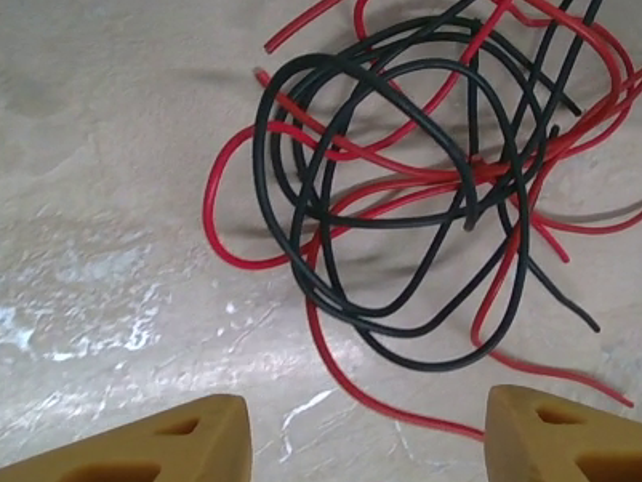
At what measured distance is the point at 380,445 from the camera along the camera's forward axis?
248 mm

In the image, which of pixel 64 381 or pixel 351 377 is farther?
pixel 351 377

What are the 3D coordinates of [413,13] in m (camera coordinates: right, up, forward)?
(0.033, 0.080, 0.213)

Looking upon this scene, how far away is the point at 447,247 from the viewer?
241 millimetres

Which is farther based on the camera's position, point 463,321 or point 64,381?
point 463,321

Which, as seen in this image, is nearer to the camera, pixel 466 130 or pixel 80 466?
pixel 80 466

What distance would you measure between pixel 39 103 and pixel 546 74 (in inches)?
7.37

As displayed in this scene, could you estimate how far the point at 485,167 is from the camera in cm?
22.2

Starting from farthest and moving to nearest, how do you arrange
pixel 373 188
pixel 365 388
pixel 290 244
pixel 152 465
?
pixel 365 388 → pixel 373 188 → pixel 290 244 → pixel 152 465

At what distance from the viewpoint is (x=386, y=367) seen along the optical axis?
0.790 ft

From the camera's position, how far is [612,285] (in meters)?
0.289

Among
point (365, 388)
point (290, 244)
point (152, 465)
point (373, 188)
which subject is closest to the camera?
point (152, 465)

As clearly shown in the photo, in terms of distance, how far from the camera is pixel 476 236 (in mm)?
247

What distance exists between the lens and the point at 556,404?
0.083 metres

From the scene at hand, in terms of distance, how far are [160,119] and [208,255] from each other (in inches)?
1.77

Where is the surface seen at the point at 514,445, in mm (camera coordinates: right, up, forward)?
(24, -25, 79)

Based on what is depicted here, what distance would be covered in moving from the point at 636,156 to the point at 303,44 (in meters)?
0.174

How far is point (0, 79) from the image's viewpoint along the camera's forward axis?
165 millimetres

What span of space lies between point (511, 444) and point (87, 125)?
14.4cm

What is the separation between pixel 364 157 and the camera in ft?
0.641

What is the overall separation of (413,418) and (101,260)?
0.438 ft

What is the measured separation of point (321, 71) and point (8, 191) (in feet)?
0.315

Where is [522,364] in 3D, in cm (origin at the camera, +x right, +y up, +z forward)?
(8.8, -5.3, 27.2)
